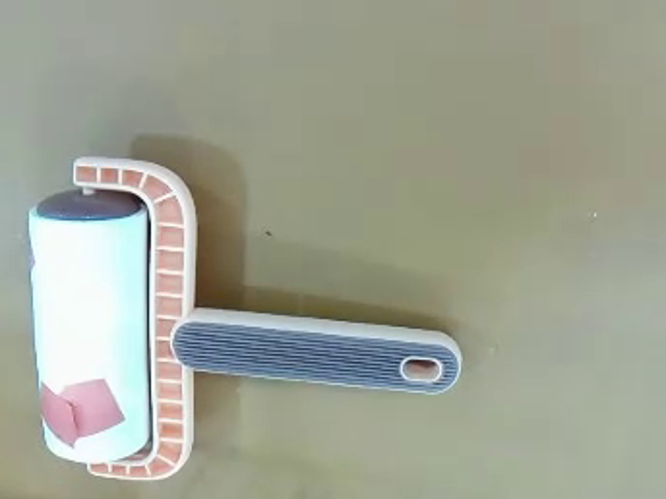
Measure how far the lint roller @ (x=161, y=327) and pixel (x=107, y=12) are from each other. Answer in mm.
133mm
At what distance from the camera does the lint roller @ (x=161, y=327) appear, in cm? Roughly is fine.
27cm
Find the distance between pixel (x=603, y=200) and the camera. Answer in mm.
253mm
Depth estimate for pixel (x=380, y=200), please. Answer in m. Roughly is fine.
0.27m
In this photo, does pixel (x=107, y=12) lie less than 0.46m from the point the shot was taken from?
Yes
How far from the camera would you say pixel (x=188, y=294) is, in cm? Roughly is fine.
27cm
